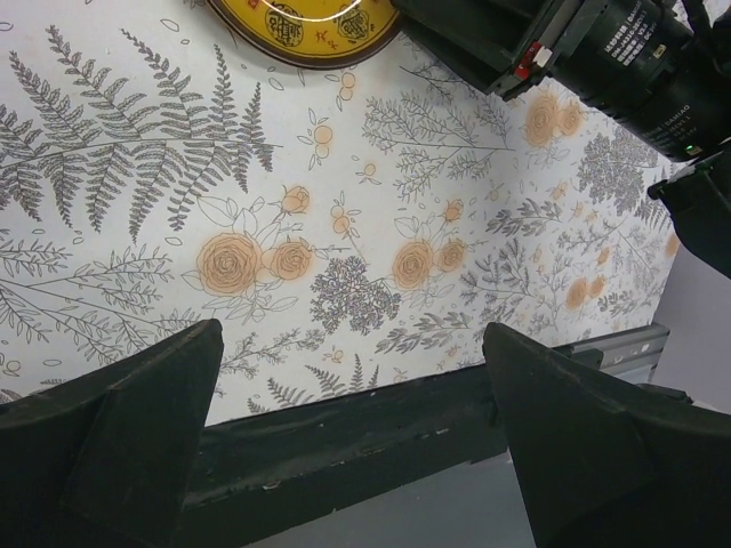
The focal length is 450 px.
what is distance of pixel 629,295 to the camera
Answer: 22.9 in
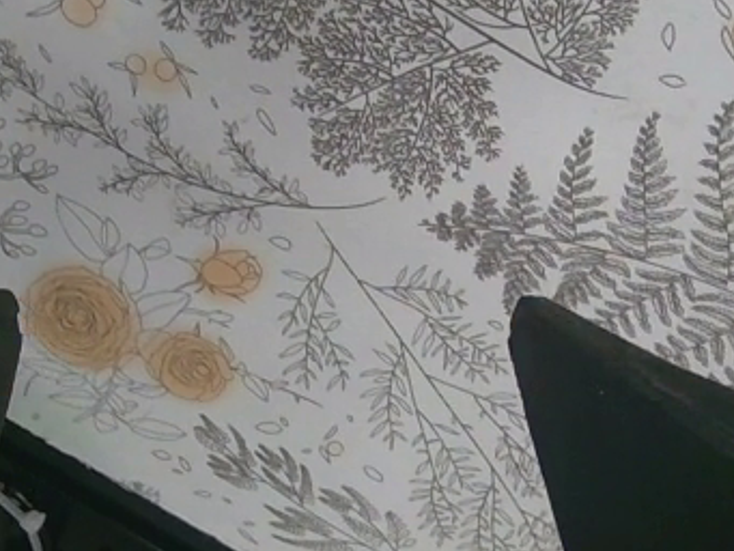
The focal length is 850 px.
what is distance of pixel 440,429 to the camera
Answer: 11.4 in
